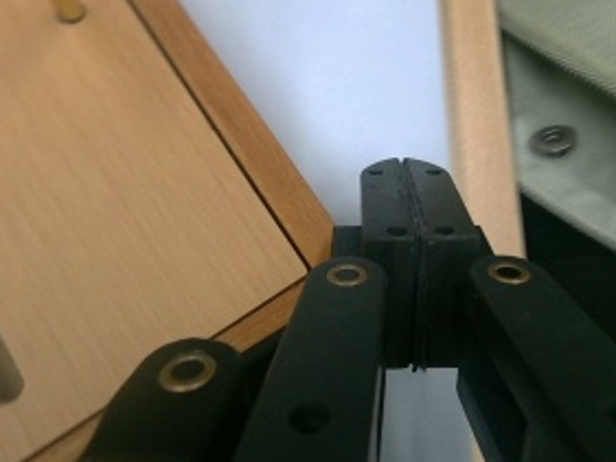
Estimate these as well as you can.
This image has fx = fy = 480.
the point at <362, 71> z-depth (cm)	14
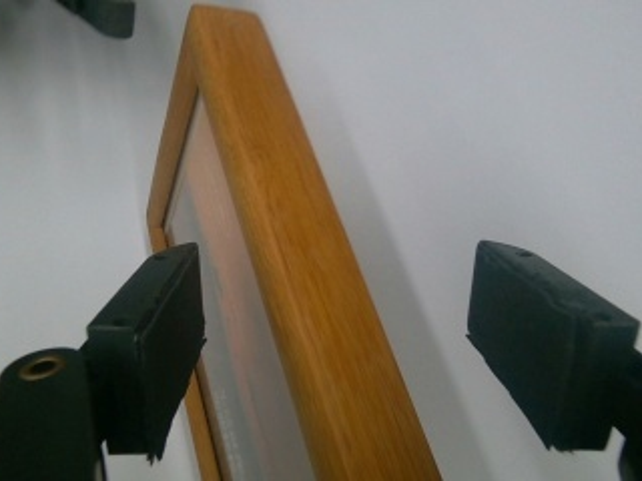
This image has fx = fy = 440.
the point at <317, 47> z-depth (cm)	26
